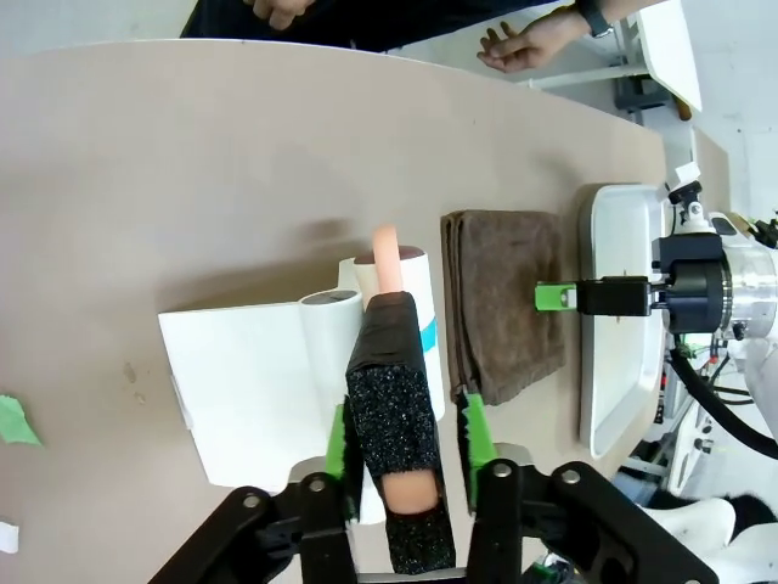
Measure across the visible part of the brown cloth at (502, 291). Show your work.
Real size ≈ 16.4 cm
Edge pixels: (501, 212), (505, 401)
Size in pixels = √((505 − 501)² + (401 − 212)²) = 189 px
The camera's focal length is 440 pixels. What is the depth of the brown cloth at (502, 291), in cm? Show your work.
Depth = focal length × real size / size in pixels = 440 × 16.4 / 189 = 38.2 cm
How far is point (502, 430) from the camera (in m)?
0.414
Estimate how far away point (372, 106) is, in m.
0.269
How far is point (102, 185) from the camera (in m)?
0.172
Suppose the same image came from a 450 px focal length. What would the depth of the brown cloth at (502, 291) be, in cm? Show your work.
Depth = focal length × real size / size in pixels = 450 × 16.4 / 189 = 39.0 cm
